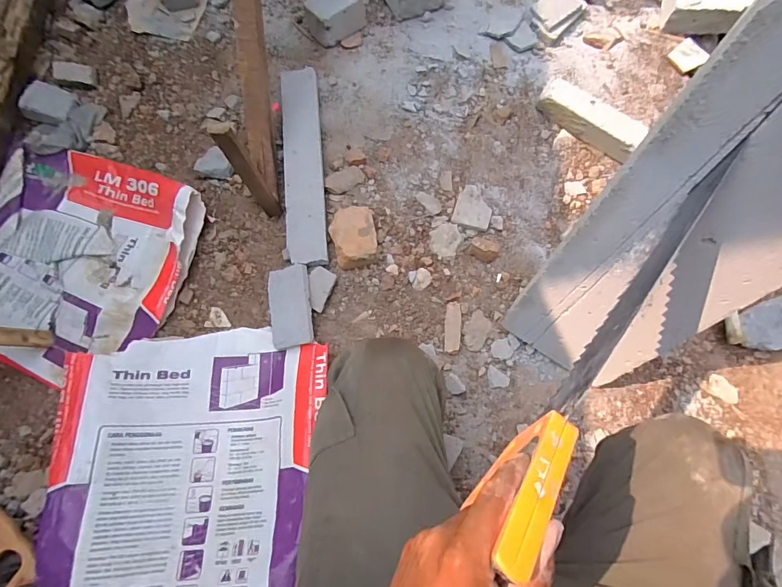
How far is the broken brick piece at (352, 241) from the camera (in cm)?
79.3
